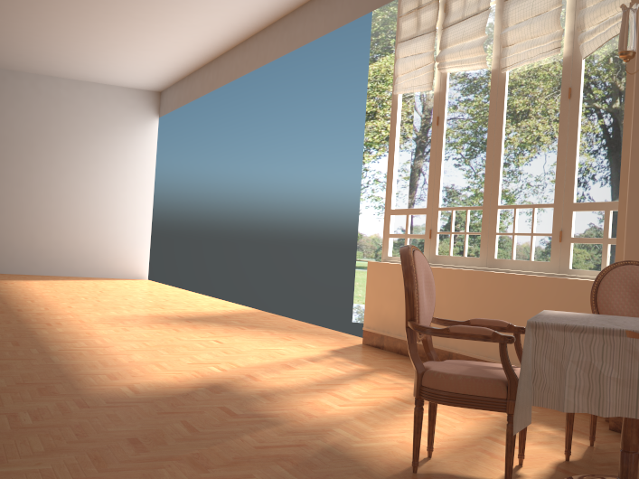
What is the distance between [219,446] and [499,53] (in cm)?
411

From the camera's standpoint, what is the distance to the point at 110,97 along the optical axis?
659 inches

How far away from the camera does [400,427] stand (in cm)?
411

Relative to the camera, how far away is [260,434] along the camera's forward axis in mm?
3770

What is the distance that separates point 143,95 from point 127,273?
3764mm

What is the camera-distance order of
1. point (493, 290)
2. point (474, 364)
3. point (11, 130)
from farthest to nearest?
point (11, 130), point (493, 290), point (474, 364)

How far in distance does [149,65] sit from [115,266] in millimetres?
4487

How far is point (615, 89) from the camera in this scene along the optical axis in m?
5.15

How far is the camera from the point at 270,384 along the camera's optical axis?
5141 mm

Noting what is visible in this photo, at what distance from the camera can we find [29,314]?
850cm

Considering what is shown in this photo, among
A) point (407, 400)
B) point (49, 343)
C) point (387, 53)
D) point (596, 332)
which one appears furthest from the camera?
point (387, 53)

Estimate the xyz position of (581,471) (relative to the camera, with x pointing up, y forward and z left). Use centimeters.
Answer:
(-100, 343, -113)

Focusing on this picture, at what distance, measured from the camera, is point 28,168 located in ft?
52.9

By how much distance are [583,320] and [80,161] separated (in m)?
14.8

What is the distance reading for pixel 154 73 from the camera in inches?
602

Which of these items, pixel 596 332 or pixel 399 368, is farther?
pixel 399 368

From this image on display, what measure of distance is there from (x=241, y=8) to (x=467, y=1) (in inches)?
185

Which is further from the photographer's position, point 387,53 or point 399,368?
point 387,53

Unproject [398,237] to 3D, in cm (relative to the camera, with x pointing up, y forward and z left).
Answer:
(2, 754, -74)

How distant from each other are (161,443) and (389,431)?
45.2 inches

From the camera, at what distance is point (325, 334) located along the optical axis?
8347 mm

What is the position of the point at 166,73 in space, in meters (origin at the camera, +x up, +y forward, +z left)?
(3.12, 15.22, 2.87)

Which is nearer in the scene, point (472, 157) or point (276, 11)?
point (472, 157)
